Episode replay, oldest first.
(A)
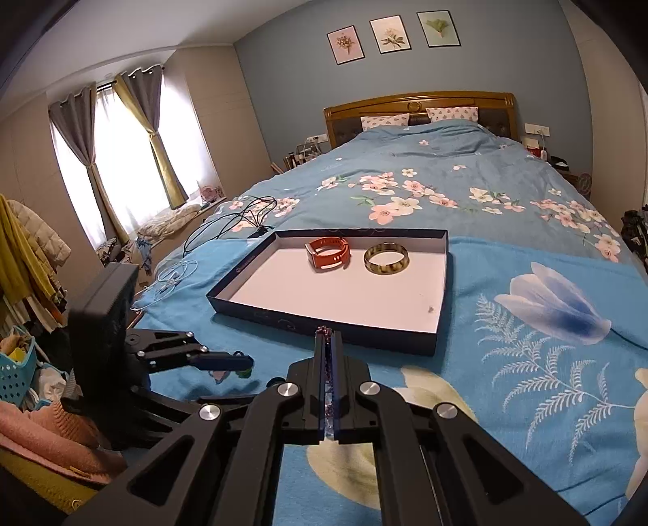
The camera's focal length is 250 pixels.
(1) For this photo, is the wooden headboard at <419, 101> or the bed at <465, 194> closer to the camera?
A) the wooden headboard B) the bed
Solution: B
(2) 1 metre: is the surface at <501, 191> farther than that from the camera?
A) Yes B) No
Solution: B
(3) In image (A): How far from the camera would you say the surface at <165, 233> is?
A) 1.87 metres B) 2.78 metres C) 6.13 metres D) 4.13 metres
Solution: A
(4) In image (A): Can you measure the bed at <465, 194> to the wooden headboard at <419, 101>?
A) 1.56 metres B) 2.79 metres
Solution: A
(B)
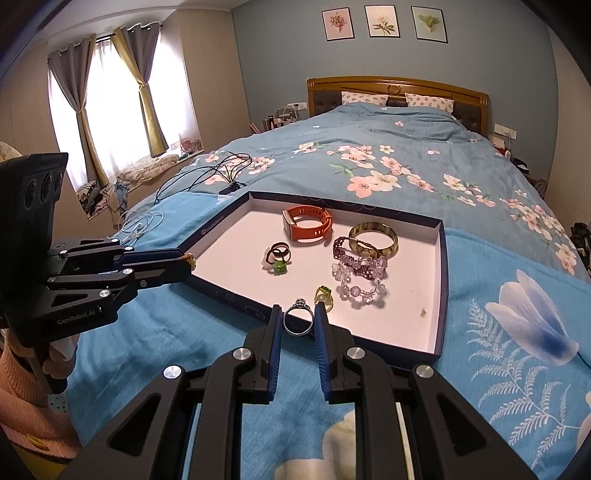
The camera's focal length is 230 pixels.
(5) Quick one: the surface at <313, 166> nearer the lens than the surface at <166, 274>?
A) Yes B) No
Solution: B
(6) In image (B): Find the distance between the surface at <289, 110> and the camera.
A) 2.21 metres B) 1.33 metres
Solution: A
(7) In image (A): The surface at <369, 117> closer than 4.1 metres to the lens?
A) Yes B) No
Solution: A
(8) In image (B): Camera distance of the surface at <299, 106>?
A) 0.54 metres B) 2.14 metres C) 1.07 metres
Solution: B
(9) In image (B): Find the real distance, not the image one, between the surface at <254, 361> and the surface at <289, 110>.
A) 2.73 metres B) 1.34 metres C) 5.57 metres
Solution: A
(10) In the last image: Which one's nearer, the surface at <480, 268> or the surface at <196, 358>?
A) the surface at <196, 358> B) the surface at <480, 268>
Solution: A
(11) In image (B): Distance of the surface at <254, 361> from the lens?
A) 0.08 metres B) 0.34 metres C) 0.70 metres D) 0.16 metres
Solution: A
